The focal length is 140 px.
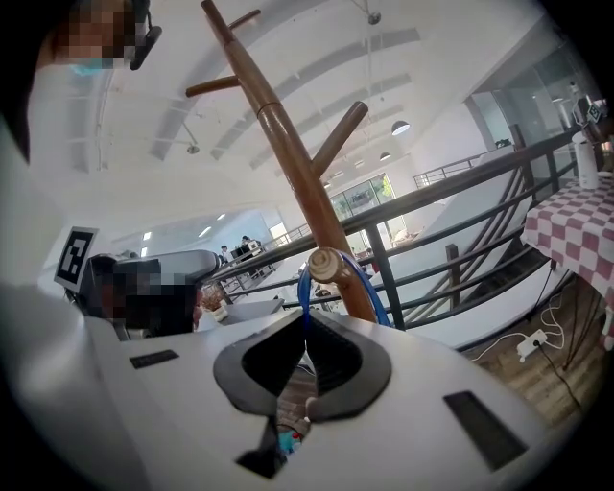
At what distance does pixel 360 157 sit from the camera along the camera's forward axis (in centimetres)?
526.1

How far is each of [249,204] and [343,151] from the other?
4072mm

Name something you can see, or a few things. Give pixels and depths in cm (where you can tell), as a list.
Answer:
- short wooden peg (329, 264)
- coat rack (288, 143): 12.6 cm

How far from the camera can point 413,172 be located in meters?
4.79

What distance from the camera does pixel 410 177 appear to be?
16.285 feet

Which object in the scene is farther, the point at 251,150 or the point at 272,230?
the point at 272,230

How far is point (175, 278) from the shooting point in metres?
0.11

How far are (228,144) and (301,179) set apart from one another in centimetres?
415.8

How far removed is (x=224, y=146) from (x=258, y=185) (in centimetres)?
183.3

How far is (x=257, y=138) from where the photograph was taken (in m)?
3.29

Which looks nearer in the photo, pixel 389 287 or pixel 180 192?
pixel 389 287

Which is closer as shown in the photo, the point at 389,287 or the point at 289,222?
the point at 389,287

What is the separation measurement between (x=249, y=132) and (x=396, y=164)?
17.692 feet

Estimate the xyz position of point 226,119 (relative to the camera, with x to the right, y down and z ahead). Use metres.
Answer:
(-1.639, -2.479, 2.211)

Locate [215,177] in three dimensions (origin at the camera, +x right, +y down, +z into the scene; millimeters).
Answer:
(-2580, -1780, 3490)

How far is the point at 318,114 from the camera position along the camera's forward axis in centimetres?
320.2

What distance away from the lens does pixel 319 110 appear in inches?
120.44

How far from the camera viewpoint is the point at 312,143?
4.39m
